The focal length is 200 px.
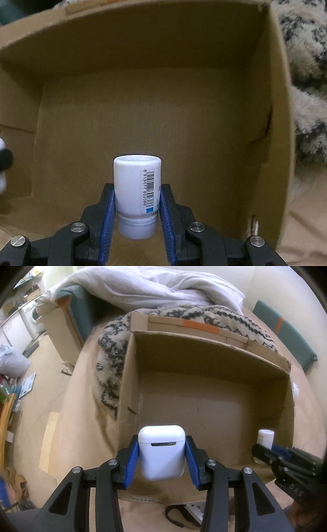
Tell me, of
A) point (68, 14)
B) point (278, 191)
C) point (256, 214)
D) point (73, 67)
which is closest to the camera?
point (278, 191)

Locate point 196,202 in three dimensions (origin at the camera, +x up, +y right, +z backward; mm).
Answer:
(-67, 34, -185)

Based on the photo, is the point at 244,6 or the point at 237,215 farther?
the point at 237,215

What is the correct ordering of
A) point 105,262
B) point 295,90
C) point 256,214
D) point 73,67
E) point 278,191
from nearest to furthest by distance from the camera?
point 105,262, point 278,191, point 256,214, point 295,90, point 73,67

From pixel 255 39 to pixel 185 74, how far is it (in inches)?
3.54

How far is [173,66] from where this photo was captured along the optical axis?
21.0cm

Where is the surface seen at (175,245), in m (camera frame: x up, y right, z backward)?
(-0.045, 0.006, -0.071)

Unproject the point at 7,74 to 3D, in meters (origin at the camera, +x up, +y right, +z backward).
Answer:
(0.077, -0.191, -0.182)

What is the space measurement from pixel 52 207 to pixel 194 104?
208 mm

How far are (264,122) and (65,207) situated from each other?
0.230 metres

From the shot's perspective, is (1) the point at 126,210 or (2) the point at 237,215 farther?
(2) the point at 237,215

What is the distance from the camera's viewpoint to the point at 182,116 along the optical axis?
20.3 cm

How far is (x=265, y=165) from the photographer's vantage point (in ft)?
0.395

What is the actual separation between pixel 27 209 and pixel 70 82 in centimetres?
17.3

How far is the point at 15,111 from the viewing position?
0.665ft

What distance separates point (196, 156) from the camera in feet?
0.635

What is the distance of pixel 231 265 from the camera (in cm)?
6.5

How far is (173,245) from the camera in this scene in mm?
71

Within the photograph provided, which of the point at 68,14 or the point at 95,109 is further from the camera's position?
the point at 68,14

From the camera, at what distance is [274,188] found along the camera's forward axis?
0.100m

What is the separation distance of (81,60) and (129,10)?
0.331 ft

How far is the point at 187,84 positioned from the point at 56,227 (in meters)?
0.198

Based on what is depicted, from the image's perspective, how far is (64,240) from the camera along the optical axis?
0.062m
